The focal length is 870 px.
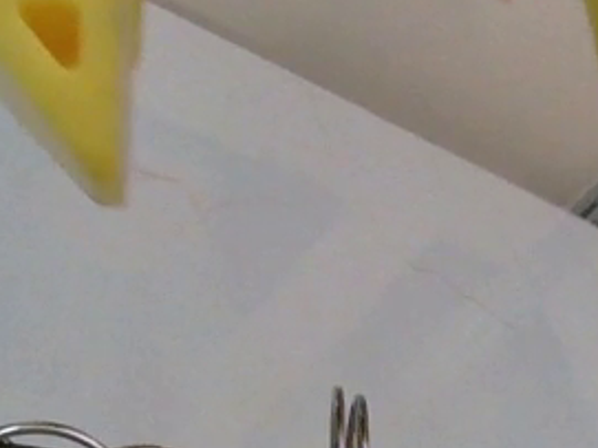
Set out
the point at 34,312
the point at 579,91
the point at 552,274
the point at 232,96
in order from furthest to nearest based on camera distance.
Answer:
the point at 579,91 > the point at 552,274 > the point at 232,96 > the point at 34,312

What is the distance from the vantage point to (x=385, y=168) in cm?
62.6

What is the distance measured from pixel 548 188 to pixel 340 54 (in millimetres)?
272

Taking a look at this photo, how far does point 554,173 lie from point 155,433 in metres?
0.61

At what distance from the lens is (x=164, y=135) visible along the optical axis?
489 millimetres

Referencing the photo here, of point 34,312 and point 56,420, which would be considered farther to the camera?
point 34,312

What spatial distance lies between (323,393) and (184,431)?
0.09 metres

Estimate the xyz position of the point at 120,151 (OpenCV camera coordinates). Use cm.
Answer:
(-1.6, -0.7, 8.1)

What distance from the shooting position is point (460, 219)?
639 millimetres

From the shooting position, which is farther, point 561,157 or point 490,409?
point 561,157

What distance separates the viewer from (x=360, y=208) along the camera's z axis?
22.09 inches

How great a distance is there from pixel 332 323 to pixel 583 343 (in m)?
0.24

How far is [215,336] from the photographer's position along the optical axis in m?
0.39

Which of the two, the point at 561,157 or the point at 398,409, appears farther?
the point at 561,157

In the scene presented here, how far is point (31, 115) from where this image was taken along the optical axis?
8.1 centimetres

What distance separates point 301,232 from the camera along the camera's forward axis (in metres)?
0.50

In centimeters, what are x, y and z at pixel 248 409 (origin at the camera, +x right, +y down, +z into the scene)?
(-2.2, 8.0, 37.2)

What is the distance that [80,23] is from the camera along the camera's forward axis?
7.7 cm

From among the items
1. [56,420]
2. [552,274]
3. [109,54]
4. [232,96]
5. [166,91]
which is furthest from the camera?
[552,274]

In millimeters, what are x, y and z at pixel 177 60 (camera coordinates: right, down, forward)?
(-77, -104, 563)

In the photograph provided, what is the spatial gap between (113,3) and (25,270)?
0.30 metres

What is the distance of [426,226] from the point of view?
59.8cm

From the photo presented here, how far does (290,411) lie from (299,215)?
154 mm
